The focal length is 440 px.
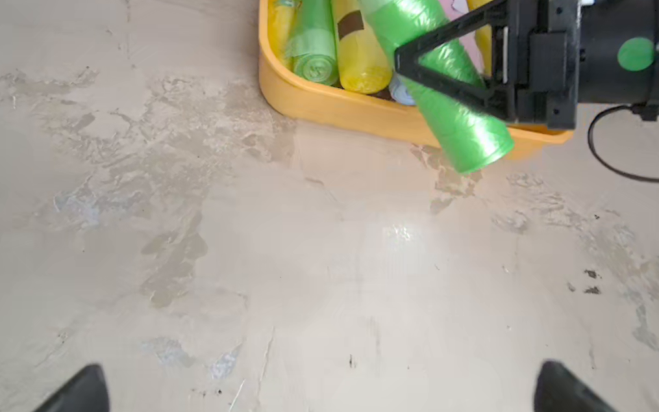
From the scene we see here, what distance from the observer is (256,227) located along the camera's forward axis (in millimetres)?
365

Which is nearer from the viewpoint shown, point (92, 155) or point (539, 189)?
point (92, 155)

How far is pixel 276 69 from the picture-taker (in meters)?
0.357

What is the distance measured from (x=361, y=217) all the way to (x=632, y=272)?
324 millimetres

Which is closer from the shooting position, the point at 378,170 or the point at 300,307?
the point at 300,307

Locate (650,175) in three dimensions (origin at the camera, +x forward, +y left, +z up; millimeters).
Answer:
(588, -428, 42)

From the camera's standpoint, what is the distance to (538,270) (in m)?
0.450

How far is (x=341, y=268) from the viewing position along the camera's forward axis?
37.8 cm

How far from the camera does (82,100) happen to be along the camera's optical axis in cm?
35.0

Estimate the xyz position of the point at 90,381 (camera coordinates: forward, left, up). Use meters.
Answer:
(0.093, 0.048, -0.032)

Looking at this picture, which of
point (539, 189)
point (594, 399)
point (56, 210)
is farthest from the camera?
point (539, 189)

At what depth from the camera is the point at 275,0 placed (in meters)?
0.419

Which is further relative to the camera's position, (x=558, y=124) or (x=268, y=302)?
(x=268, y=302)

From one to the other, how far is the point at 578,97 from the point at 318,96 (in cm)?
20.1

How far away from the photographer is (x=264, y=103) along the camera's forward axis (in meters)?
0.416

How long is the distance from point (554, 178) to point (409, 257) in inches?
9.17

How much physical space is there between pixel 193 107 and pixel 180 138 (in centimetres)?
3.3

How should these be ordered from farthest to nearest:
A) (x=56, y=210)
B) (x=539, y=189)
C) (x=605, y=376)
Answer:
(x=539, y=189) → (x=605, y=376) → (x=56, y=210)

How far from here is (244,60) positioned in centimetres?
43.0

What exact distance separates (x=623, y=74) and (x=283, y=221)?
10.18 inches

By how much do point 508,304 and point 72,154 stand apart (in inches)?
15.45

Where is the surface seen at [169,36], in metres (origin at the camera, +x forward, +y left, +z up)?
(0.407, 0.158, 0.156)

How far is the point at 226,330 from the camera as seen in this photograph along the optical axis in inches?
12.99
